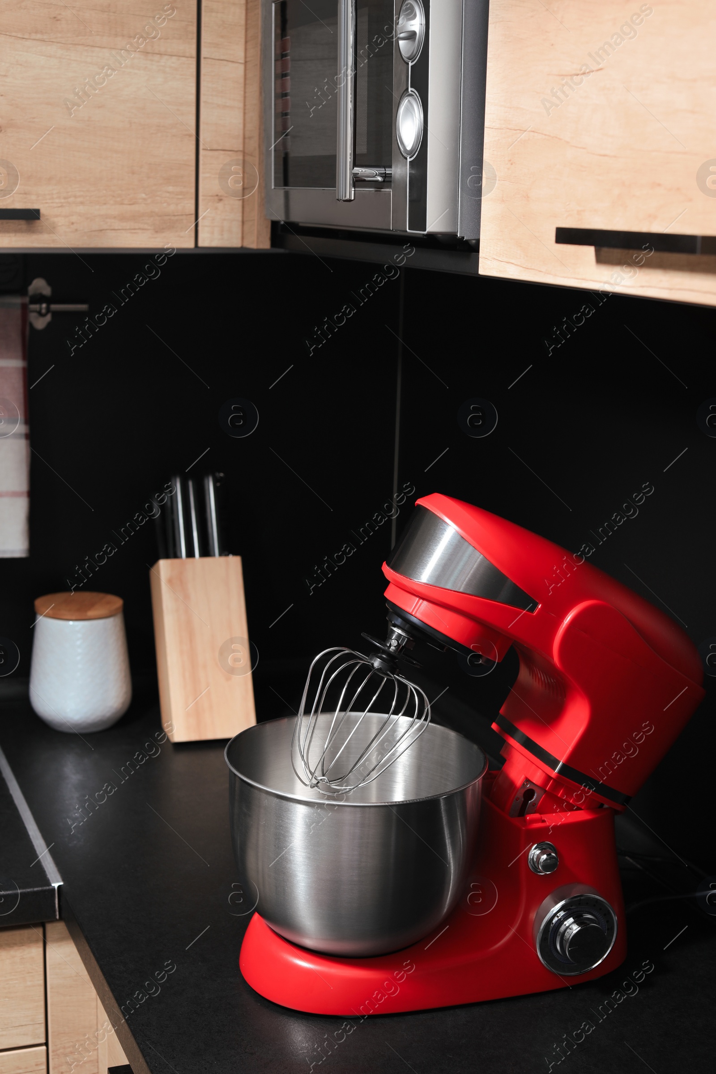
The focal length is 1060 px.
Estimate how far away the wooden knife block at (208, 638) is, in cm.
156.6
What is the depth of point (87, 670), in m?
1.525
